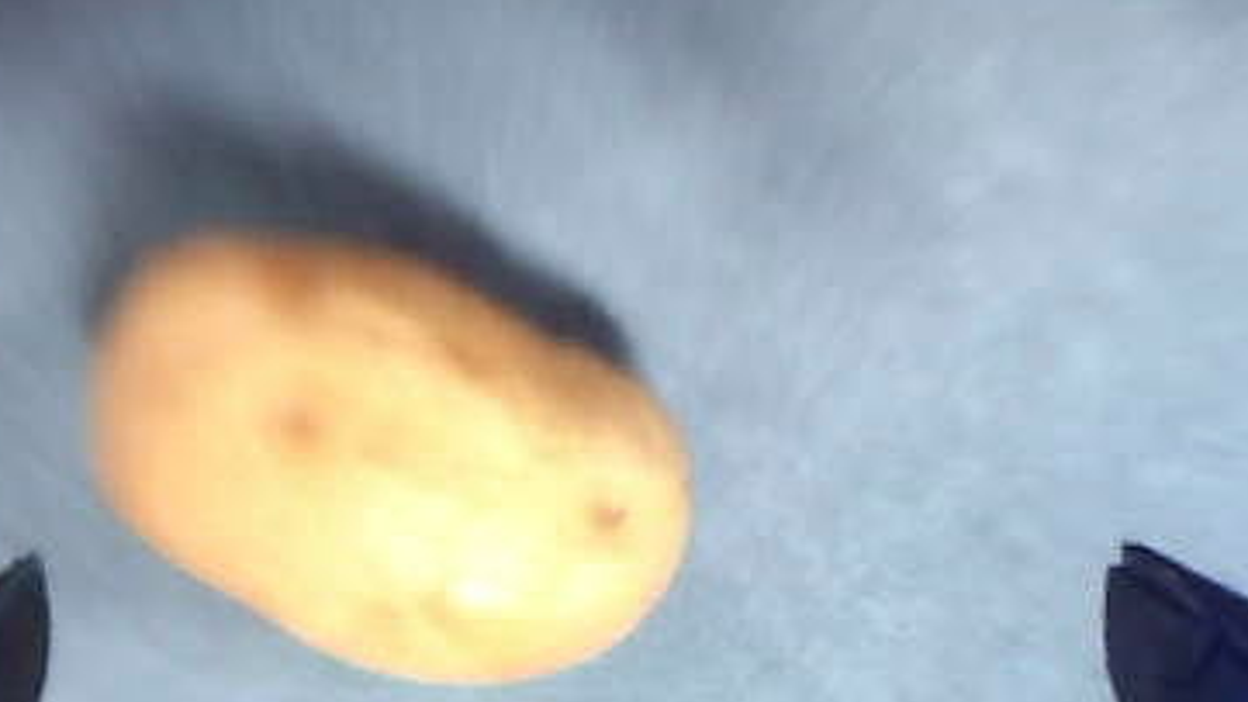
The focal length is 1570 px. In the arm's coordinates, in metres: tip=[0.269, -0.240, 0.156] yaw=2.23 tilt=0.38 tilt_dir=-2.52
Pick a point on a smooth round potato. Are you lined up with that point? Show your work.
Smooth round potato: pixel (388, 461)
Going straight down, the gripper lands at: (572, 490)
Gap right in the image ≈ -0.026 m
Gap up in the image ≈ 0.005 m
Image right, in the arm's axes = (cos(yaw), sin(yaw)) = (cos(2.23), sin(2.23)) = (-0.612, 0.790)
Image up, in the arm's axes = (-sin(yaw), cos(yaw)) = (-0.790, -0.612)
Move = gap right × image right + gap up × image up = -0.026 × (-0.612, 0.790) + 0.005 × (-0.790, -0.612) = (0.012, -0.024) m
Target = tip + move = (0.269, -0.240) + (0.012, -0.024) = (0.281, -0.264) m
Length of the move = √(0.012² + (-0.024)²) = 0.027 m
Lined up (within 0.02 m)? 0.027 ≥ 0.02, so no
